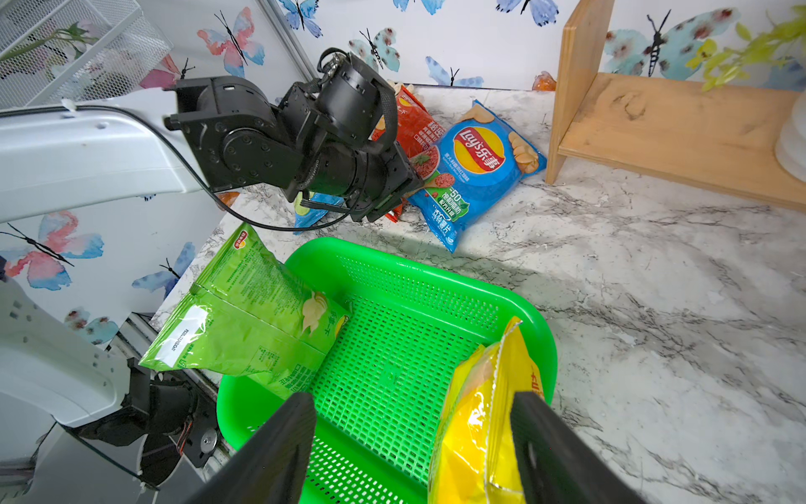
<question>Suppose the green bag near (250, 322) gets flicked horizontally so it crosses the whole picture before leaving. Does it go right or left?</question>
<answer>right</answer>
<question>Which side edge of the image is the green bag near (250, 322) close to, left or right?</question>
<answer>left</answer>
